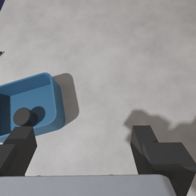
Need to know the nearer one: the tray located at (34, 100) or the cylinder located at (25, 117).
The cylinder, it seems.

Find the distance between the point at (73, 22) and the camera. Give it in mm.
Roughly 337 mm.

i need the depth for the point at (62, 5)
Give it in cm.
36.3 cm, roughly.

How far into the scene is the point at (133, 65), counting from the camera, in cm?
About 27.5 cm from the camera.

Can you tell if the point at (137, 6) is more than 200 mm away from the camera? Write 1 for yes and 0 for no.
1

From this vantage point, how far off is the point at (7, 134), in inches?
Around 8.8 in.

